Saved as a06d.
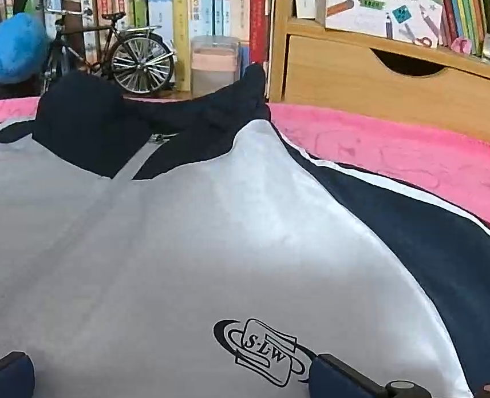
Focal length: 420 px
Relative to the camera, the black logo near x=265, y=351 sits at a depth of 15 centimeters.
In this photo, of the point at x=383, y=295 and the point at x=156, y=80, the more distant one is the point at x=156, y=80.
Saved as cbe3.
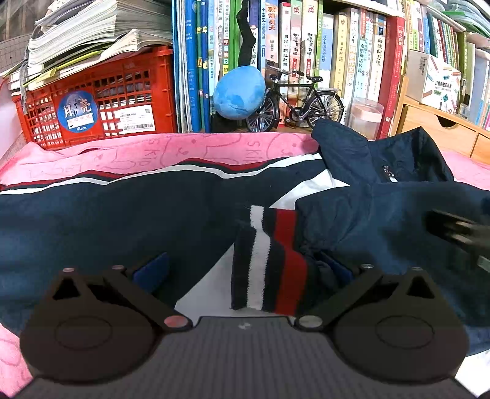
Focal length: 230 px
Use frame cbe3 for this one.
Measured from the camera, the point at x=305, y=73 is 31 centimeters away.
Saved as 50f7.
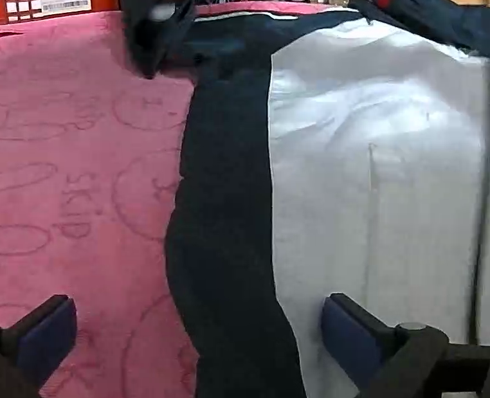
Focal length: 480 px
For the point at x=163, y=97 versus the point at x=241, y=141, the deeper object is the point at x=163, y=97.
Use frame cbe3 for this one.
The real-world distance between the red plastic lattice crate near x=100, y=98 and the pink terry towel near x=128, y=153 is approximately 12 centimeters.
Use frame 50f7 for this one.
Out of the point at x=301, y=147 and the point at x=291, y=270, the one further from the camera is the point at x=301, y=147.
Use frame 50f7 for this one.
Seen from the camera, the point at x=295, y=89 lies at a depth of 31 centimeters.
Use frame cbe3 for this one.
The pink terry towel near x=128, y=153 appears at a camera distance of 27 centimeters.
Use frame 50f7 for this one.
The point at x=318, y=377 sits 14 centimeters from the camera.
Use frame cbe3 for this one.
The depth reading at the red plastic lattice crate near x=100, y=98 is 28 centimeters.
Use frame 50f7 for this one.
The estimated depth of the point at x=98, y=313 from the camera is 17 centimeters.
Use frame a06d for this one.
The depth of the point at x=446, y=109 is 37 centimeters.
